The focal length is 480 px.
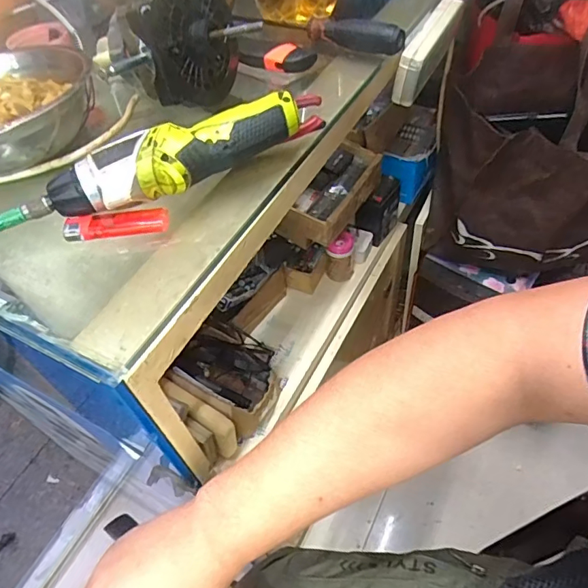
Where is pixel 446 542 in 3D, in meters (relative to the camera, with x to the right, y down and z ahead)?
(0.342, 0.556, 1.078)

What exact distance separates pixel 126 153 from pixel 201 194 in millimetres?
64

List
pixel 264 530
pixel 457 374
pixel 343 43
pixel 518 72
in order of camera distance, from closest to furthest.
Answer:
pixel 457 374, pixel 264 530, pixel 343 43, pixel 518 72

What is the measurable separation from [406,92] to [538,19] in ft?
1.17

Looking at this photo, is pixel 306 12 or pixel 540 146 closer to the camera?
pixel 306 12

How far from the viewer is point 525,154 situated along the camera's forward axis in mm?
745

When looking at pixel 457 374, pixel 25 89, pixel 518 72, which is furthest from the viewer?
pixel 518 72

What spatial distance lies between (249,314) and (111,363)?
458 mm

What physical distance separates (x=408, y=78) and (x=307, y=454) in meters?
0.47

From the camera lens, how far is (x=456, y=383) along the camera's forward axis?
0.953 ft

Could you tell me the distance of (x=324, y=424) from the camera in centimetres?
32.2

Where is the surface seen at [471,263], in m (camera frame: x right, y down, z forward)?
(0.344, -0.058, 0.931)

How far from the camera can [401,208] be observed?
0.96m

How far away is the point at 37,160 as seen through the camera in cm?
43.9

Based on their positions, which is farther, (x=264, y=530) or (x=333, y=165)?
(x=333, y=165)

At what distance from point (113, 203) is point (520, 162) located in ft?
2.12

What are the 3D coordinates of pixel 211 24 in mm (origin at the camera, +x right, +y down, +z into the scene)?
(-79, -258, 461)

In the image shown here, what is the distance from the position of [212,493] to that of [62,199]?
0.25m

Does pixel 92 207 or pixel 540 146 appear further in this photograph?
pixel 540 146

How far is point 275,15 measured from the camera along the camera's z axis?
2.003ft

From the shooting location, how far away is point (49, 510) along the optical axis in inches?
49.71

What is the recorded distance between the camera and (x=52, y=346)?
1.045 ft

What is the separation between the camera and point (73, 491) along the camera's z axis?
1292mm
